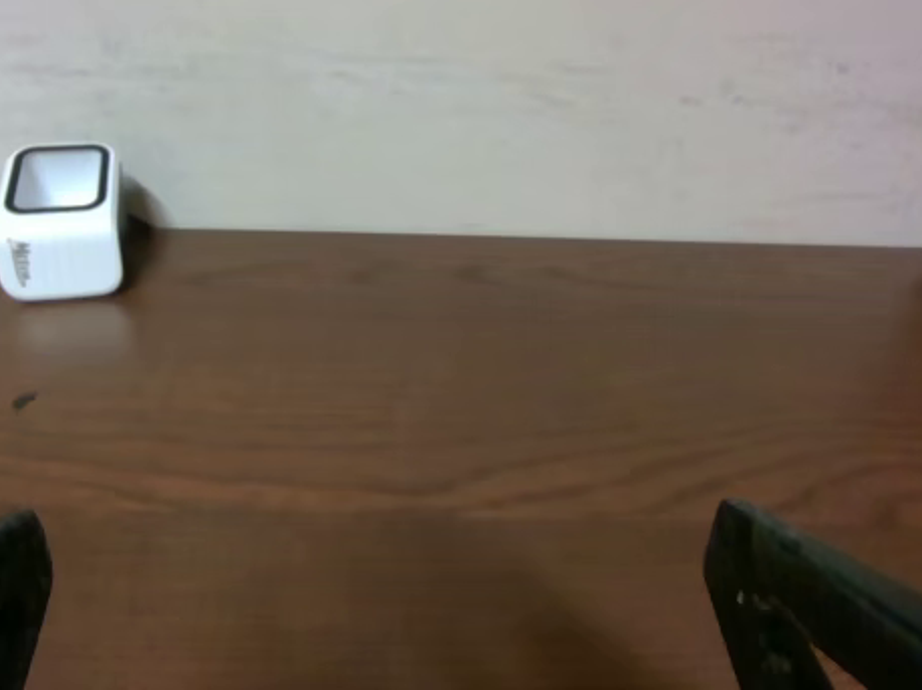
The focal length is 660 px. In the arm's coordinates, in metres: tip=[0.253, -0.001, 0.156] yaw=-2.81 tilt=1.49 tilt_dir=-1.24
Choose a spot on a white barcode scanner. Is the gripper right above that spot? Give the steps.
White barcode scanner: pixel (57, 216)
Where the gripper would land: below the image
Error right in the image ≈ -0.225 m
Error up in the image ≈ 0.381 m
Image right, in the arm's axes = (cos(yaw), sin(yaw)) = (cos(-2.81), sin(-2.81)) = (-0.946, -0.326)
Image up, in the arm's axes = (-sin(yaw), cos(yaw)) = (0.326, -0.946)
Move = error right × image right + error up × image up = -0.225 × (-0.946, -0.326) + 0.381 × (0.326, -0.946) = (0.337, -0.287) m
Goal = tip + move = (0.253, -0.001) + (0.337, -0.287) = (0.590, -0.288) m
Length of the move = √(0.337² + (-0.287)²) = 0.443 m
Lined up (within 0.02 m)? 0.443 ≥ 0.02, so no
